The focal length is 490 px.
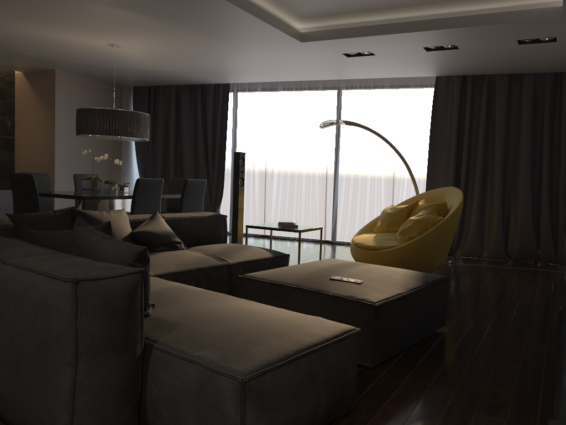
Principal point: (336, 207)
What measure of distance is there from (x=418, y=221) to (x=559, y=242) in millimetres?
2639

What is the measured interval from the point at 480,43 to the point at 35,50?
17.7ft

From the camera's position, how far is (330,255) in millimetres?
6565

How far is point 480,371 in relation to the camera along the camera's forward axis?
2.72 metres

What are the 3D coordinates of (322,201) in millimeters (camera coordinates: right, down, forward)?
(-225, -105, 7848)

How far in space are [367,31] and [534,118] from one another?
111 inches

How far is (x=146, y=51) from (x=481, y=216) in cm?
486

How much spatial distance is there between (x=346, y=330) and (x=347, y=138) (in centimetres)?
581

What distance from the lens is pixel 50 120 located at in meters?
7.38

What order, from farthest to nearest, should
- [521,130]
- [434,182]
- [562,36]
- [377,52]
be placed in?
[434,182] → [521,130] → [377,52] → [562,36]

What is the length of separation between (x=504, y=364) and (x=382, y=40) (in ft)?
11.5

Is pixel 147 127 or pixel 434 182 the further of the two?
pixel 434 182

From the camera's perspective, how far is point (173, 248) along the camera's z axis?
3.67 m

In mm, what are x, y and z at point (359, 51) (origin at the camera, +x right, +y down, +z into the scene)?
(265, -1780, 5539)

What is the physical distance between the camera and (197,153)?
8359 millimetres

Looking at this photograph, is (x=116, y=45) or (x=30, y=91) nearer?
(x=116, y=45)

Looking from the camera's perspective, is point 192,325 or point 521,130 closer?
point 192,325

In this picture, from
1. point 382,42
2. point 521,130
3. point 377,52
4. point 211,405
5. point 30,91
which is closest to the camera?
point 211,405

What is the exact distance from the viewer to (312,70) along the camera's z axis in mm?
6604

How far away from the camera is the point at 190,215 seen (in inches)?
170

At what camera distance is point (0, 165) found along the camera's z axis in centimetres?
759

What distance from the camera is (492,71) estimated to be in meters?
6.24

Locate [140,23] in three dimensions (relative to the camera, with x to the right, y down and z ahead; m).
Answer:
(-1.95, -1.83, 4.84)
